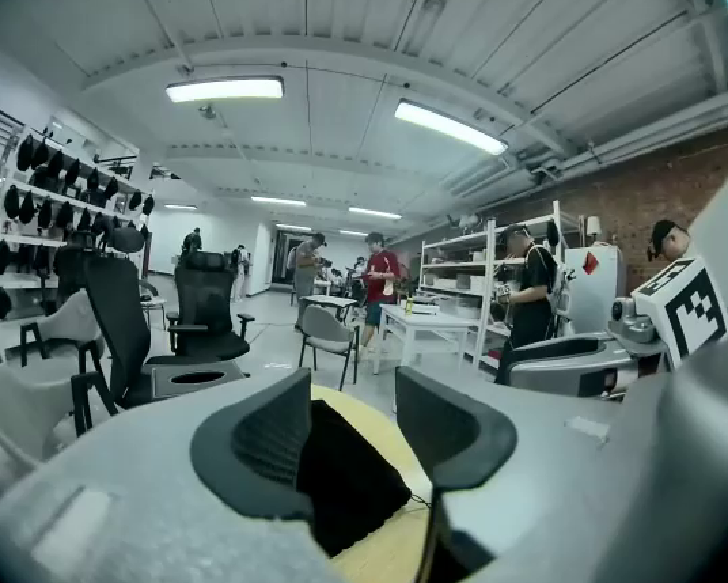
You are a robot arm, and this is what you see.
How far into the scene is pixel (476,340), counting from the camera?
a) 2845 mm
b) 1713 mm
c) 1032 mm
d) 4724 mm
a

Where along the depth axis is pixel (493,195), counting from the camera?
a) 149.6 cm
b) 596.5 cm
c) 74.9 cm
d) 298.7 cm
d

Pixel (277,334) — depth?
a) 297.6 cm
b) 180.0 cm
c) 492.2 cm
a

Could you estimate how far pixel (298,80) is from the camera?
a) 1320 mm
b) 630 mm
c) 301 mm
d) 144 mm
a

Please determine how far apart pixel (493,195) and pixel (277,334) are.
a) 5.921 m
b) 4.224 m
b

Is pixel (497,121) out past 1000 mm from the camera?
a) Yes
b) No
a

